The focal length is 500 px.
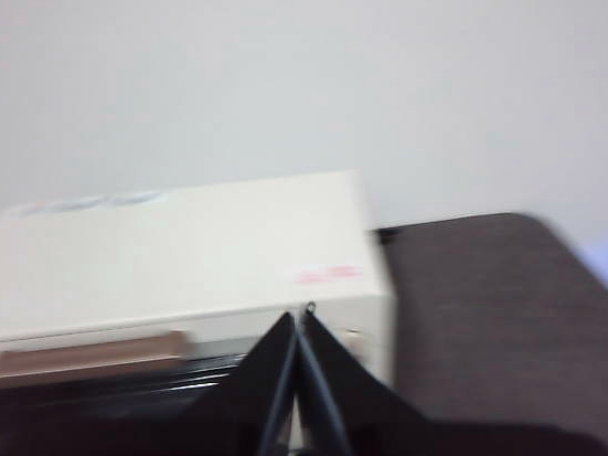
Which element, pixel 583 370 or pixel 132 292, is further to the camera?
pixel 583 370

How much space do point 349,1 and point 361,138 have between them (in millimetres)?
183

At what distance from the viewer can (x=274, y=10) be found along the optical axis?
617 mm

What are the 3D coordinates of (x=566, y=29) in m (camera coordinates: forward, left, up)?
(0.673, -0.353, 0.267)

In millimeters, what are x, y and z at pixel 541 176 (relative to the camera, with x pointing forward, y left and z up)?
(783, -371, 81)

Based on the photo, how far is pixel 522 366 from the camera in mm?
547

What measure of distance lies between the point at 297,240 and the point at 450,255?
38.2cm

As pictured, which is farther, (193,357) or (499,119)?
(499,119)

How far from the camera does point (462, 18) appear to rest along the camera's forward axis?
2.135 feet

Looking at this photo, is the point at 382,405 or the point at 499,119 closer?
the point at 382,405

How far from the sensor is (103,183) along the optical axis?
2.322 feet

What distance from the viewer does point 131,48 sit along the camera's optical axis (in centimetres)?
61.7

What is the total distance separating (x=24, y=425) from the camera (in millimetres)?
402

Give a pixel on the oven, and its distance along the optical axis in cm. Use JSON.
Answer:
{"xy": [182, 261], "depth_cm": 41.0}

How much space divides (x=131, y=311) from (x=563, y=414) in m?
0.418

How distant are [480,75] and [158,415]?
1.925ft

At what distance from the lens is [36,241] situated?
455 mm

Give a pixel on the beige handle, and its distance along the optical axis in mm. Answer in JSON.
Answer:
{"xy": [84, 359], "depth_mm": 341}

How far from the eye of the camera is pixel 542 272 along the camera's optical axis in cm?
68.2
